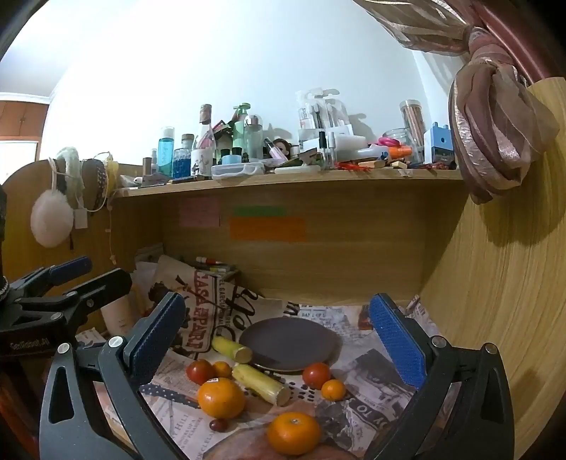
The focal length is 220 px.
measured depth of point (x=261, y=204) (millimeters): 555
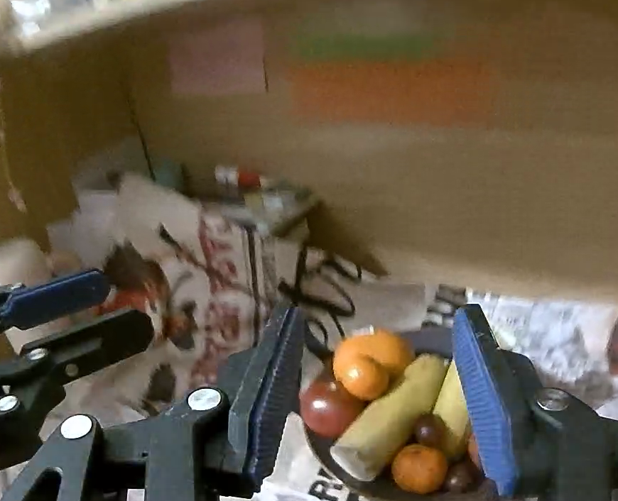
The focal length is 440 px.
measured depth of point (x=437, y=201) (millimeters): 421
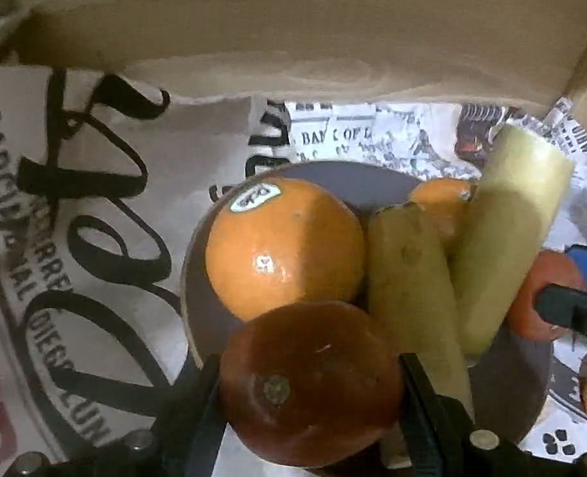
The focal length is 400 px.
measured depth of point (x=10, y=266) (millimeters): 156
